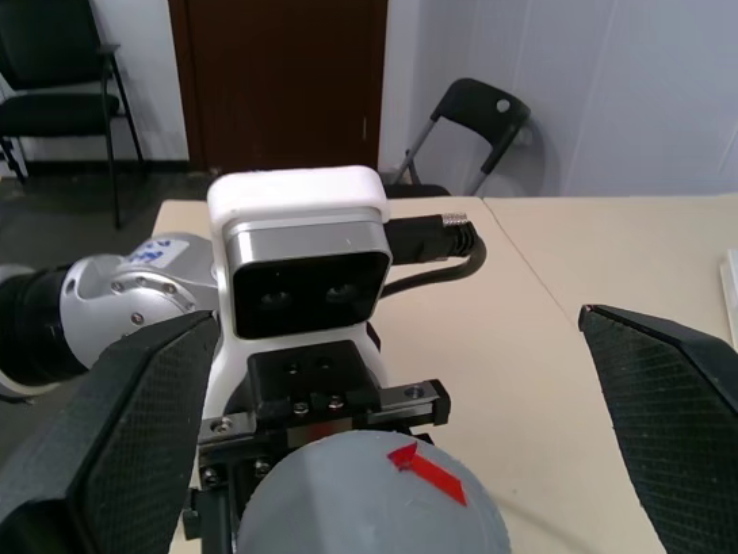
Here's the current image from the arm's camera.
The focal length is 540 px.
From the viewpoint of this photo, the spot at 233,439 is 14.2 centimetres away.
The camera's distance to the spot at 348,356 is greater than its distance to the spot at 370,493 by 6.6 centimetres.
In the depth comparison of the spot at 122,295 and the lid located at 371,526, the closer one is the lid located at 371,526.
